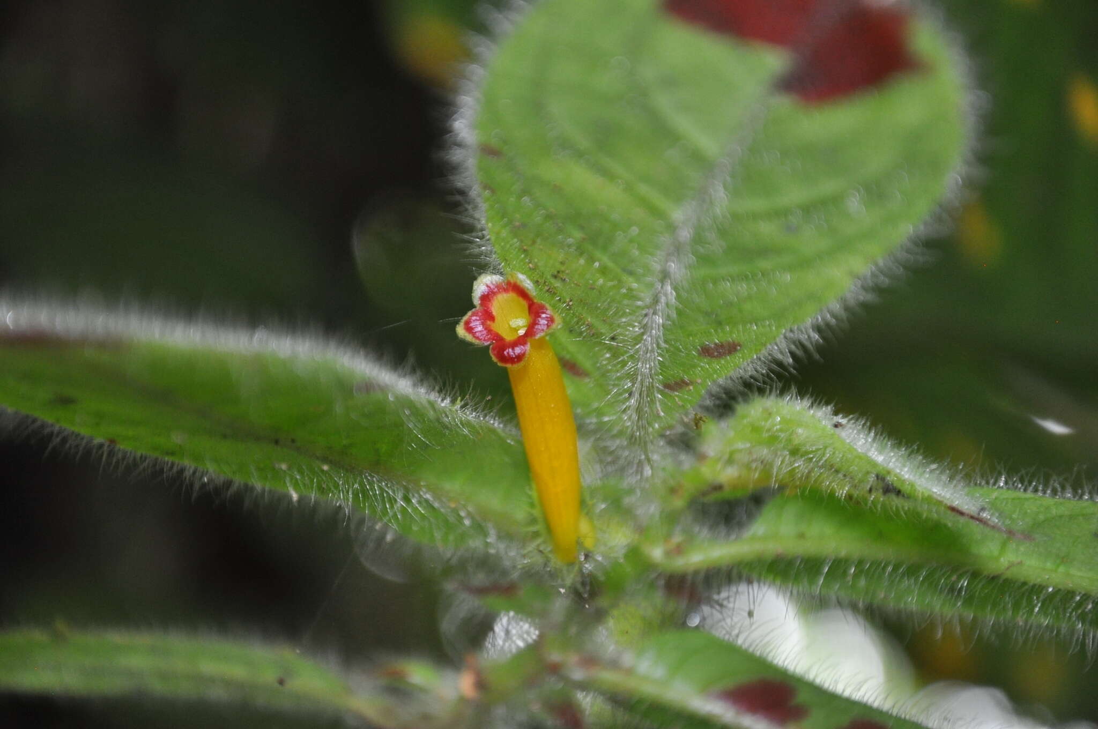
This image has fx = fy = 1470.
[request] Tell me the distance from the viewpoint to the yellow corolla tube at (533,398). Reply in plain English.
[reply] It's 5.0 inches away.
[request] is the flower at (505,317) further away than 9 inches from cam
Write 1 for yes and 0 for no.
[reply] 0
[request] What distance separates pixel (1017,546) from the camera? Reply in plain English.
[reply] 4.9 inches or so.
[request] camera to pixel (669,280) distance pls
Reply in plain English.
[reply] Its depth is about 4.7 inches.
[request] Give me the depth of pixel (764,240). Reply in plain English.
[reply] Roughly 4.7 inches from the viewpoint.
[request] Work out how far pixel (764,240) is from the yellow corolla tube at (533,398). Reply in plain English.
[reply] The distance is about 0.9 inches.
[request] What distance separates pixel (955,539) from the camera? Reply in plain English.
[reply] It's roughly 4.9 inches from the lens.
